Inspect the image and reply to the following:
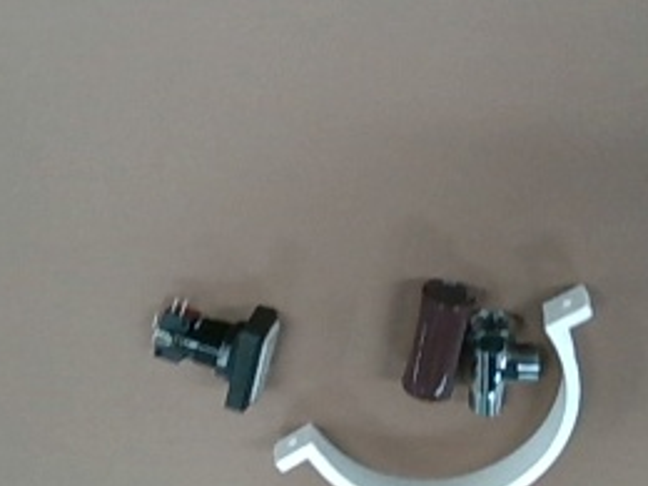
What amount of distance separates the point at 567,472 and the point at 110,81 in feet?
1.112

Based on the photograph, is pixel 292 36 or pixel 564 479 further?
pixel 564 479

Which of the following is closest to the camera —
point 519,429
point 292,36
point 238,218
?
point 292,36

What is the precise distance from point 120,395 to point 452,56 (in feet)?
0.879

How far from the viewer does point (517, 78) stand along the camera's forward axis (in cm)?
46.7

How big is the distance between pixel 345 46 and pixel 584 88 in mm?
119

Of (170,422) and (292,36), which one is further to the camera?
(170,422)

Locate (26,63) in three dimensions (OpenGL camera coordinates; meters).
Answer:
(-0.143, 0.087, -0.482)

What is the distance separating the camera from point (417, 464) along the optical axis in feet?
1.864

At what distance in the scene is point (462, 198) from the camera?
49.6 centimetres

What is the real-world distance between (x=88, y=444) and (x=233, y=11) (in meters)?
0.271

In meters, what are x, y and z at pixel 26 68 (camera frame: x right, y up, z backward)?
(-0.144, 0.085, -0.483)

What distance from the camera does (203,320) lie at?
530 millimetres

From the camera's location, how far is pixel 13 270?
530 millimetres

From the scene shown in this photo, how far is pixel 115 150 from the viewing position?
0.497 metres

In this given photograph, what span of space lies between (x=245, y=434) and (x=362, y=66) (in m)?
0.228

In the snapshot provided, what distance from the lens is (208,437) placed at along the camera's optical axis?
56.8 cm

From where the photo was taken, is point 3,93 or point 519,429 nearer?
point 3,93

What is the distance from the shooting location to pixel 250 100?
0.482 metres

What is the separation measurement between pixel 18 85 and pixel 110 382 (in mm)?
173

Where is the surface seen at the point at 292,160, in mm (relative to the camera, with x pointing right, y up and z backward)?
(-15, 41, -493)

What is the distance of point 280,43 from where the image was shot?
1.538 feet

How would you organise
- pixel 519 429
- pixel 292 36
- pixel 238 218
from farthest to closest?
pixel 519 429 > pixel 238 218 > pixel 292 36
